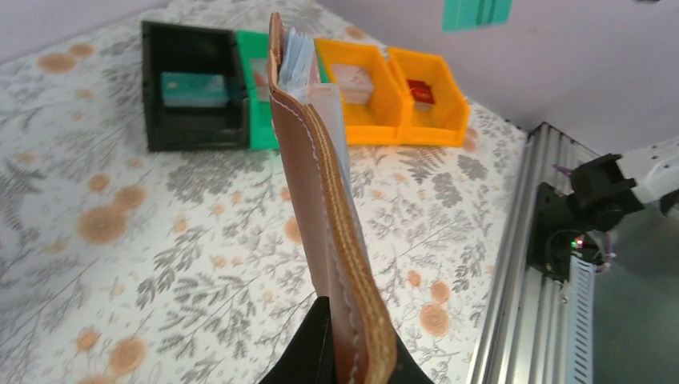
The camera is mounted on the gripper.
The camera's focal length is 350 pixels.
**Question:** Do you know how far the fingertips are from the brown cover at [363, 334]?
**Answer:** Approximately 2.7 cm.

